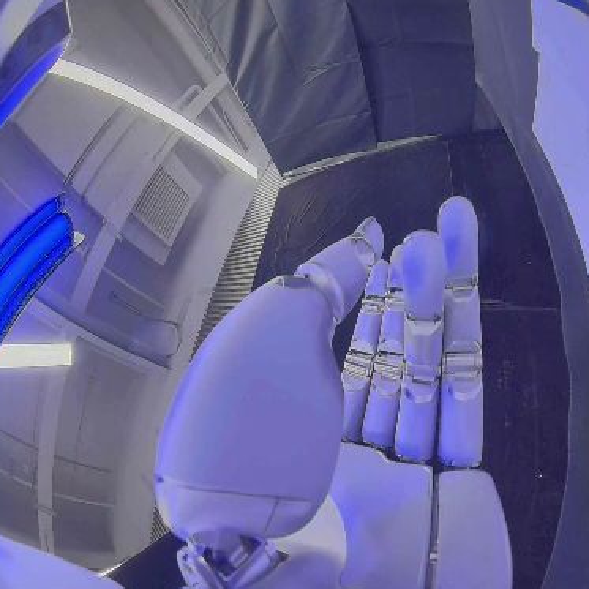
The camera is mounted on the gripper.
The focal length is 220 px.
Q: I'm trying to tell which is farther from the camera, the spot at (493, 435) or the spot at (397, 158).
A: spot at (397, 158)
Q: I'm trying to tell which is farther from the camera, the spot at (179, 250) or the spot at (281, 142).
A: spot at (179, 250)
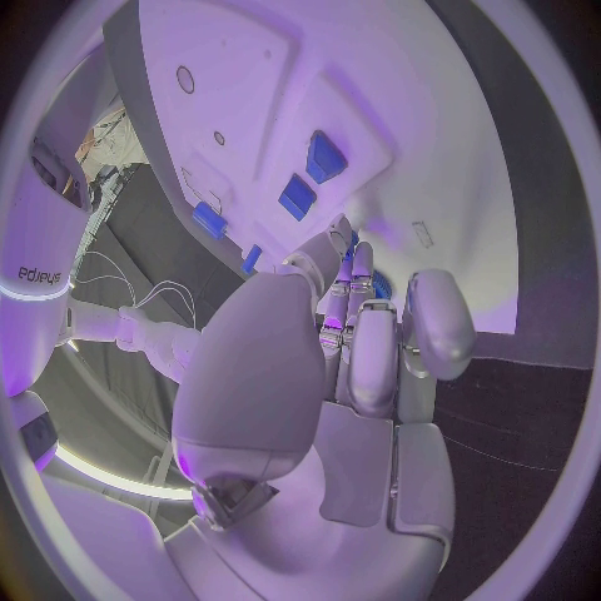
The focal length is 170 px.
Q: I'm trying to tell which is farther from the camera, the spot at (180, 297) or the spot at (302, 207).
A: spot at (180, 297)
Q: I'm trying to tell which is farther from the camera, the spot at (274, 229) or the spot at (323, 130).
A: spot at (274, 229)
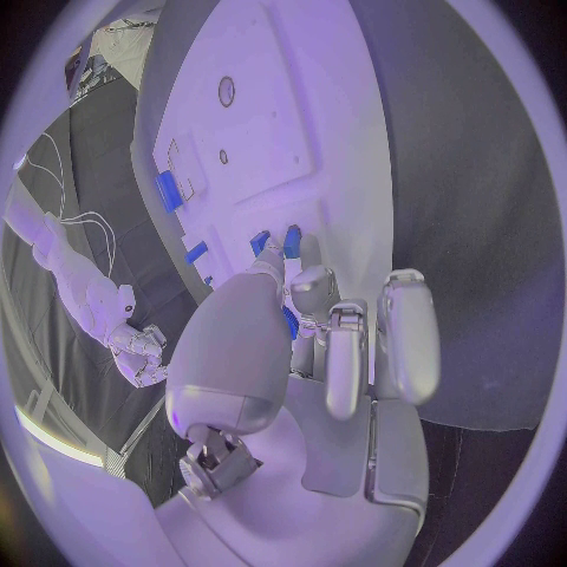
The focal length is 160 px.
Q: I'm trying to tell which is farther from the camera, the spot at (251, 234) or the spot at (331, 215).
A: spot at (251, 234)
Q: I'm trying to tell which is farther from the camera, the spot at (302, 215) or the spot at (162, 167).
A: spot at (162, 167)
